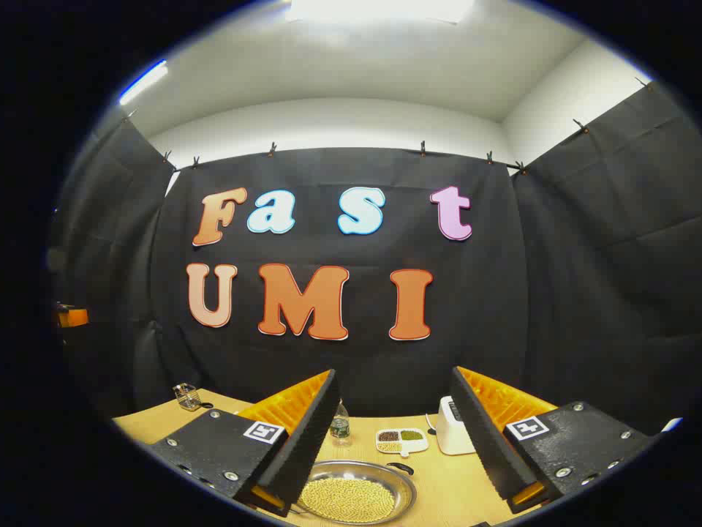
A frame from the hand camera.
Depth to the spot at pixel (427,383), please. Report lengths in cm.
Its depth is about 79.9 cm.
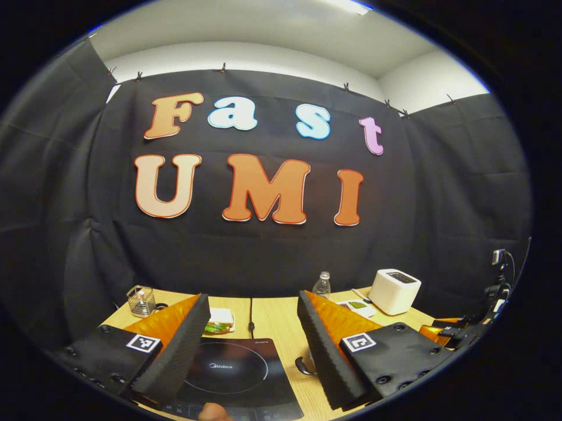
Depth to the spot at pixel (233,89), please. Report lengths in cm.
Its depth is about 75.8 cm.
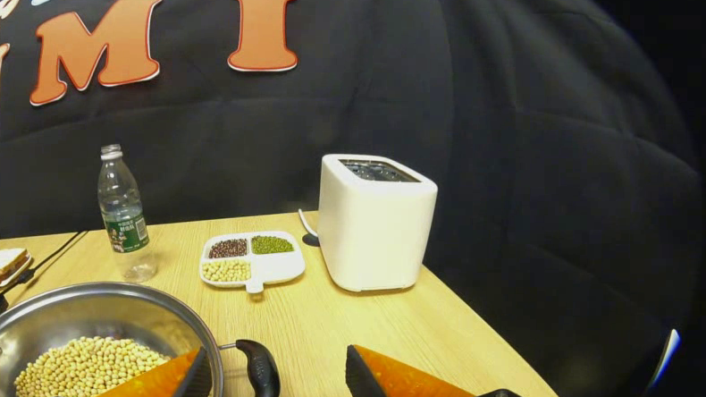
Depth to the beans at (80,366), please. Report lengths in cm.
Its depth is about 12.6 cm.
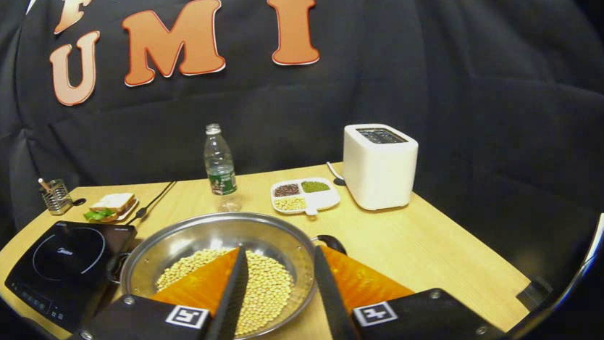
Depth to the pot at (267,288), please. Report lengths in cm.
Its depth is about 29.5 cm.
